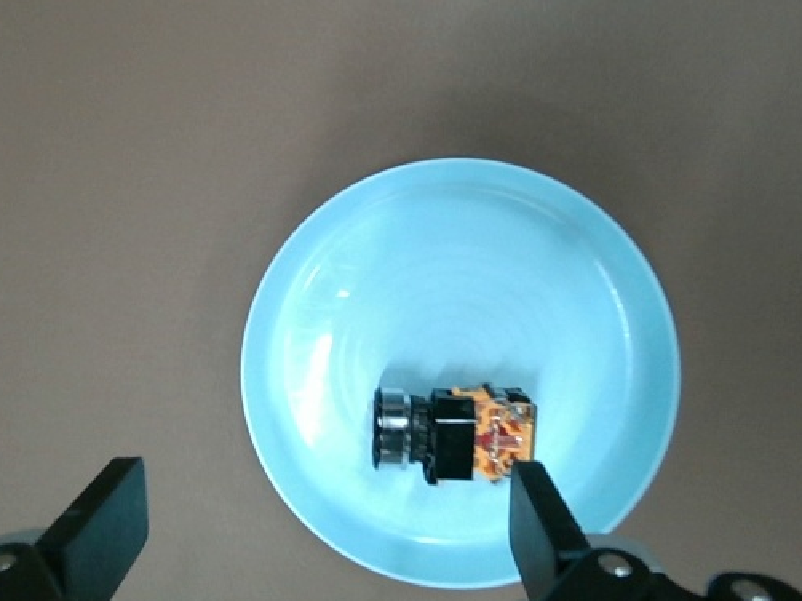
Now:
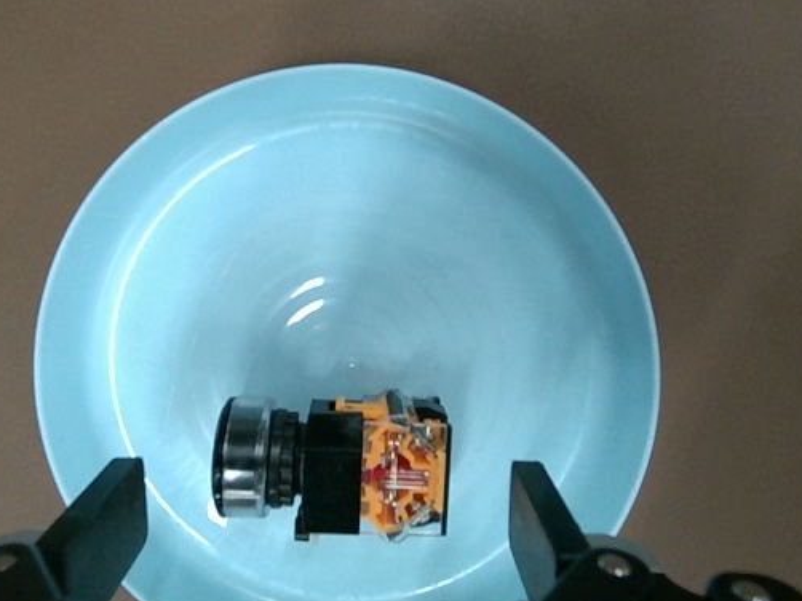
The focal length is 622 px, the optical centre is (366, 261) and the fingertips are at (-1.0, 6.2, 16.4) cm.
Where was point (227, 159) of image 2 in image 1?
[368, 221]
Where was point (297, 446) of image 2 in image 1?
[429, 419]
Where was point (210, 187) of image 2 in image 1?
[355, 240]
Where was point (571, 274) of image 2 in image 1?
[614, 301]
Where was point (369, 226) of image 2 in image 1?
[468, 266]
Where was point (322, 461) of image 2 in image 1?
[449, 429]
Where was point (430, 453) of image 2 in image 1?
[521, 424]
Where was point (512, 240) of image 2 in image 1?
[571, 276]
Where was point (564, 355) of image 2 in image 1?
[610, 356]
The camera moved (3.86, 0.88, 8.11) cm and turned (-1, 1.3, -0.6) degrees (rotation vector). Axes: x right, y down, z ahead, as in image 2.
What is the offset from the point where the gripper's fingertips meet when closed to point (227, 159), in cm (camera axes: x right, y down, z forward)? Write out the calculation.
Match in image 1: (368, 221)
Lens distortion: small
With the camera's turn undone = (368, 221) rotated by (1, -1.3, 0.6) degrees = (354, 210)
Disparity in x = 354 - 227 = 127 px
Pixels from centre = 354 - 366 = -12 px
Depth = (focal length * move right - pixels from centre * move ahead) / disparity = (622 * 3.86 - (-12) * 8.11) / 127 = (2400.92 - (-97.32)) / 127 = 2498.24 / 127 = 19.7 cm
Right of the camera = (x - centre x) * depth / focal length = (227 - 366) * 19.7 / 622 = -4.4 cm
Down from the camera = (y - centre y) * depth / focal length = (159 - 261) * 19.7 / 622 = -3.2 cm
Offset = (right, down, depth) - fingertips = (-4.4, -3.2, 19.7) - (-1.0, 6.2, 16.4) = (-3.4, -9.4, 3.3) cm
Would the fingertips close on that exact spot? no
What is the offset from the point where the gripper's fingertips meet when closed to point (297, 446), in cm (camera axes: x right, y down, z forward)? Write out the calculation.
Match in image 1: (429, 419)
Lens distortion: small
With the camera's turn undone = (429, 419) rotated by (1, -1.3, 0.6) degrees = (413, 408)
Disparity in x = 413 - 297 = 116 px
Pixels from centre = 413 - 366 = 47 px
Depth = (focal length * move right - pixels from centre * move ahead) / disparity = (622 * 3.86 - 47 * 8.11) / 116 = (2400.92 - 381.17) / 116 = 2019.75 / 116 = 17.4 cm
Right of the camera = (x - centre x) * depth / focal length = (297 - 366) * 17.4 / 622 = -1.9 cm
Down from the camera = (y - centre y) * depth / focal length = (446 - 261) * 17.4 / 622 = 5.2 cm
Offset = (right, down, depth) - fingertips = (-1.9, 5.2, 17.4) - (-1.0, 6.2, 16.4) = (-0.9, -1.0, 1.0) cm
Would the fingertips close on that exact spot? maybe
